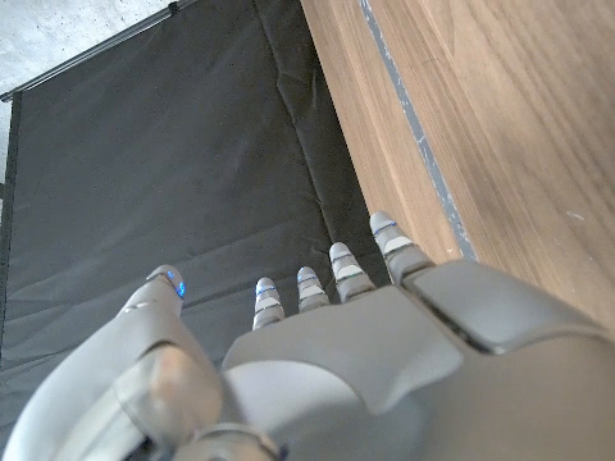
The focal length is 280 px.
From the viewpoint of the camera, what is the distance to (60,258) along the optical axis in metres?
0.590

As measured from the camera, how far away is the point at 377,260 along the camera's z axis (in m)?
0.560

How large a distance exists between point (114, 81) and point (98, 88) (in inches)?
2.11

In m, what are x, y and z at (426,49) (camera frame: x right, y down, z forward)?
(0.092, -0.133, 0.247)

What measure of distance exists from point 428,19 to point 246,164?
1.440 feet

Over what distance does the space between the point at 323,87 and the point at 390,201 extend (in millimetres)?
353

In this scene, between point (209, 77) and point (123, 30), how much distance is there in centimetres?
36.8

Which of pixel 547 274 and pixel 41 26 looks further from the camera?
pixel 41 26

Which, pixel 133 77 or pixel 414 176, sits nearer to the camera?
pixel 414 176

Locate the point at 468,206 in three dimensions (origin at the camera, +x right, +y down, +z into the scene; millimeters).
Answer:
(124, -17, 246)

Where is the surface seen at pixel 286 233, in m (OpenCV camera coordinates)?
(-0.046, 0.006, 0.571)

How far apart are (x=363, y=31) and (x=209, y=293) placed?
0.462 meters

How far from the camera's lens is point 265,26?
0.716 meters

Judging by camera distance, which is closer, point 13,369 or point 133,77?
point 13,369

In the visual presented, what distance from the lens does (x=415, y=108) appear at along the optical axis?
0.943 ft

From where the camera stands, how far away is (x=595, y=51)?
13.5cm

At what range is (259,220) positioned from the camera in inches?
22.71

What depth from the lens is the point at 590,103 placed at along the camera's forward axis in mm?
142

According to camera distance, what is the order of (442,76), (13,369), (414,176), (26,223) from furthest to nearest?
(26,223) > (13,369) > (414,176) > (442,76)

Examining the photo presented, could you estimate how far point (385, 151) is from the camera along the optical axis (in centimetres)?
39.1

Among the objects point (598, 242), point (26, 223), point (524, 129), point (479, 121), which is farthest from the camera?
point (26, 223)

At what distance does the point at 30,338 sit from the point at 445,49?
2.754 ft

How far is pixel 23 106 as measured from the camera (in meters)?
0.750
